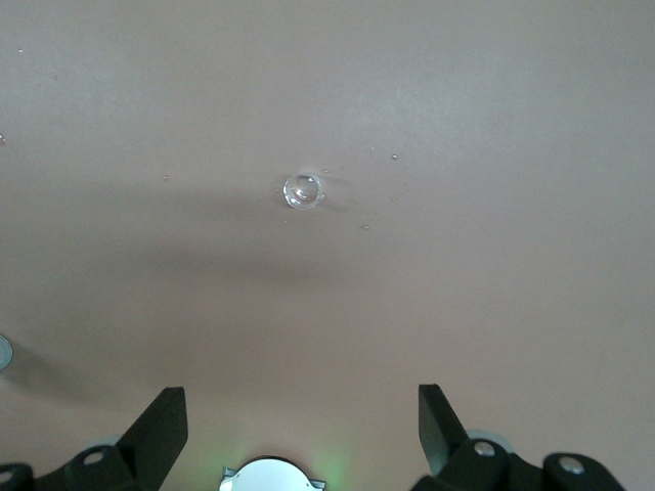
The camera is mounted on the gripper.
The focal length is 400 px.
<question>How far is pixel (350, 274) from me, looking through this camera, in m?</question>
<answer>Somewhere near 0.623 m.</answer>
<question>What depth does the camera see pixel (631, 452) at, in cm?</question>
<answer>Maybe 67.6 cm.</answer>
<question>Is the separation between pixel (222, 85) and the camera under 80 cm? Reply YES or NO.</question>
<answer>YES</answer>
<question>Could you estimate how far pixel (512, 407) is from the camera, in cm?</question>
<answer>That's 66.7 cm.</answer>
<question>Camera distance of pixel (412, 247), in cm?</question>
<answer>Somewhere near 60.8 cm.</answer>
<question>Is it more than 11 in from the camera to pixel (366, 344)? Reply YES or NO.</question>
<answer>YES</answer>
